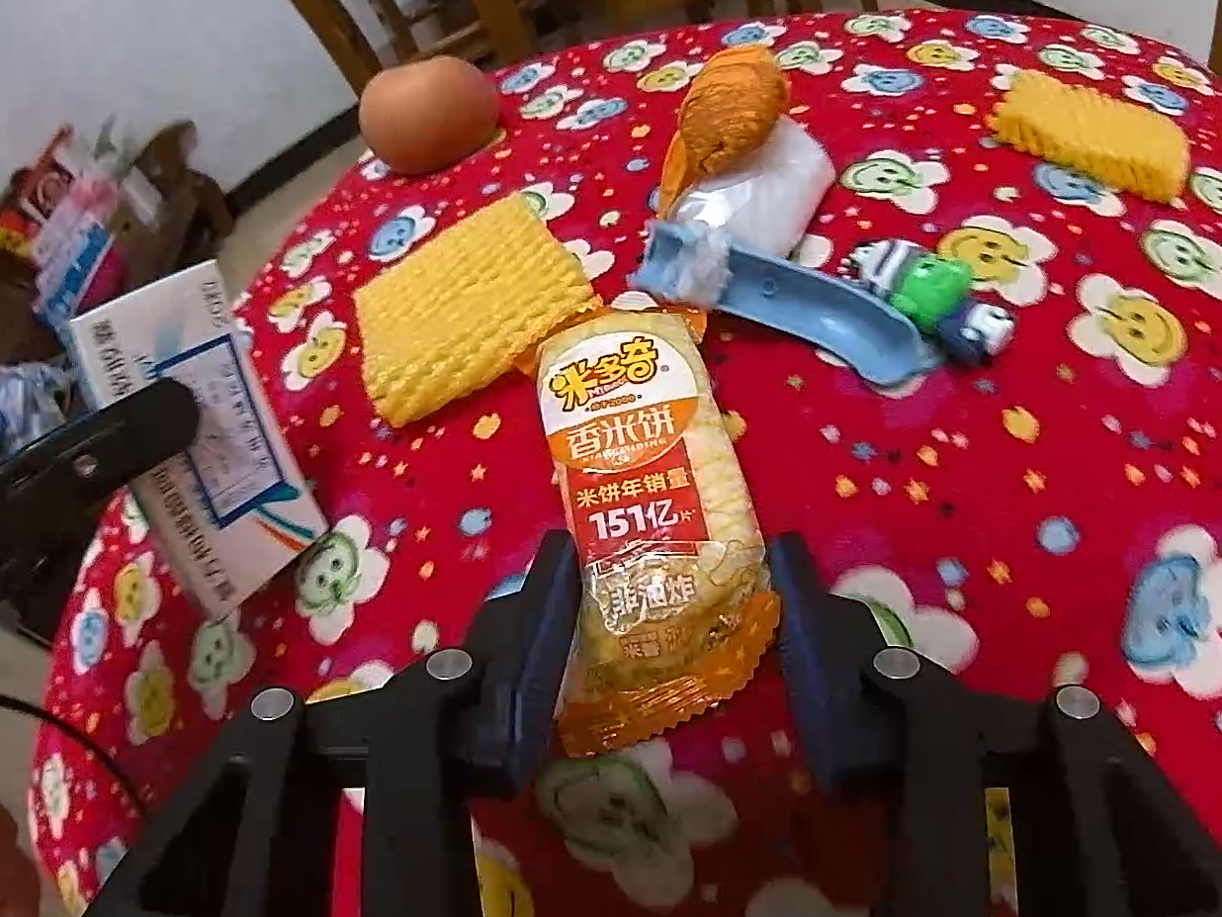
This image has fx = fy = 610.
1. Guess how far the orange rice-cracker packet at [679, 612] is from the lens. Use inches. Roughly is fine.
4
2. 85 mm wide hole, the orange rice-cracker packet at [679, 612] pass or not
Yes
